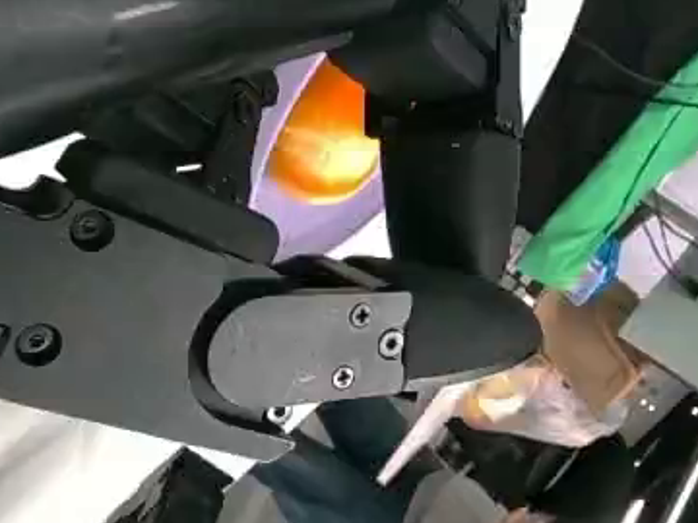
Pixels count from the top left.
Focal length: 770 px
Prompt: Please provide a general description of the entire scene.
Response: A black mechanical gripper with jointed fingers and visible screws dominates the view. Behind it are a glossy orange item within a light purple object and a white surface. The cluttered background includes a bright green object, brown cardboard-like material, clear plastic and dark cables.

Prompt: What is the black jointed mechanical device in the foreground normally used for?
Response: Grasping and holding objects

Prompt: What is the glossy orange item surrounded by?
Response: A light purple object

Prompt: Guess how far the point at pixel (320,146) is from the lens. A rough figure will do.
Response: around 0.35 metres

